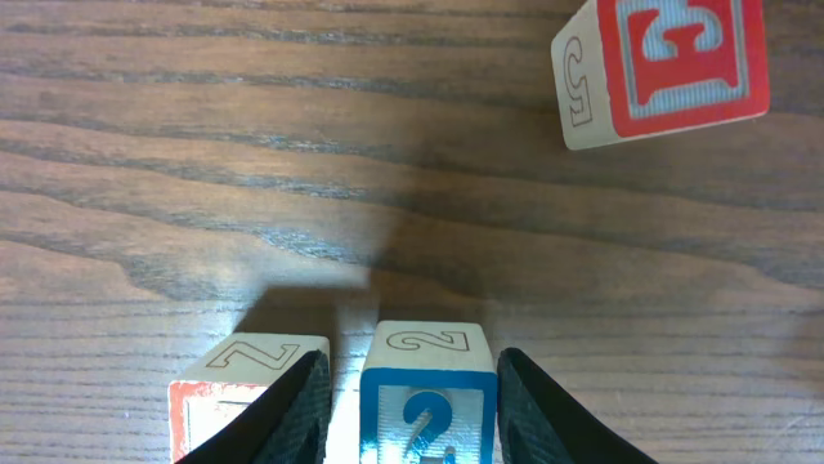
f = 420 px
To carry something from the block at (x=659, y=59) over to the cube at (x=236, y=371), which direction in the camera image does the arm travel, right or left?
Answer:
Left
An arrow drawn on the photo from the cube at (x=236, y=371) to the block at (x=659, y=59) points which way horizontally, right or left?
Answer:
Right
